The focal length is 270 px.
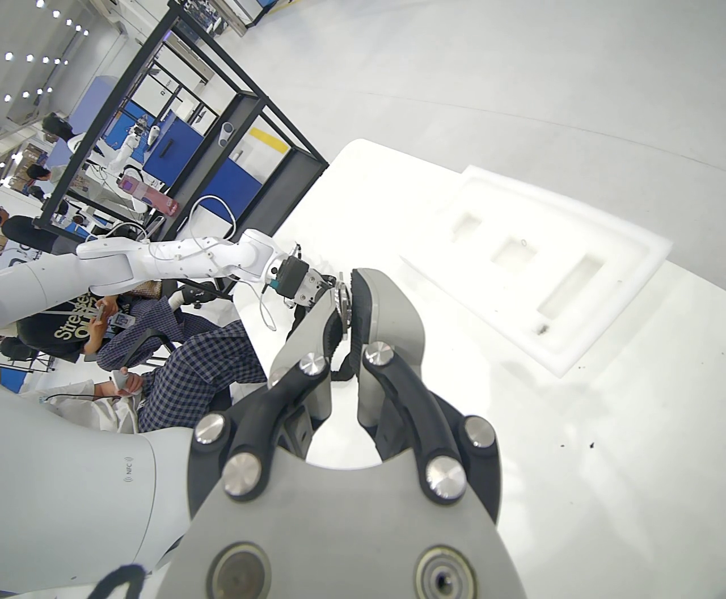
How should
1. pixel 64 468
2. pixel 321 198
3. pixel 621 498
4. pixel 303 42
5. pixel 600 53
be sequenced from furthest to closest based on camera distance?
pixel 303 42, pixel 600 53, pixel 321 198, pixel 64 468, pixel 621 498

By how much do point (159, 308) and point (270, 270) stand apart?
3.477ft

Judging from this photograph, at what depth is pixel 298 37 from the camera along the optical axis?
10.822ft

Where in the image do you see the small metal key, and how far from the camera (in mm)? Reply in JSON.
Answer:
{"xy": [343, 302], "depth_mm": 118}

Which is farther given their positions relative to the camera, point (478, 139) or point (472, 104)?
point (472, 104)

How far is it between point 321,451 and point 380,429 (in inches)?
18.61

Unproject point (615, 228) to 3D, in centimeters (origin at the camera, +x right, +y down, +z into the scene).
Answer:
(33.2, -7.7, 31.8)

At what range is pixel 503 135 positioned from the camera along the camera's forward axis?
1208 mm

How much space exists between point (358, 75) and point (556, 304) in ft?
8.284

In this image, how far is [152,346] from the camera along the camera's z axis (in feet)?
3.911

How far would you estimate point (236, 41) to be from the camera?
4236 mm

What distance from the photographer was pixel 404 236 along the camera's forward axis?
1.795 ft

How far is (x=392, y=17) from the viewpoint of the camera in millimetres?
2218

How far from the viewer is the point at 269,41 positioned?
3687mm

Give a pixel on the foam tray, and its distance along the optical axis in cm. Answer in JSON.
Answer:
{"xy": [544, 266], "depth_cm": 36.0}

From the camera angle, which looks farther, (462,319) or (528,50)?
(528,50)

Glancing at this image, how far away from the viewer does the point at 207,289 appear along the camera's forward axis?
1.211 metres

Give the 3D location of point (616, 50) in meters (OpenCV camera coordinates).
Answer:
(1.168, -1.051, 1.020)

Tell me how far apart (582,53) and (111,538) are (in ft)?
7.073
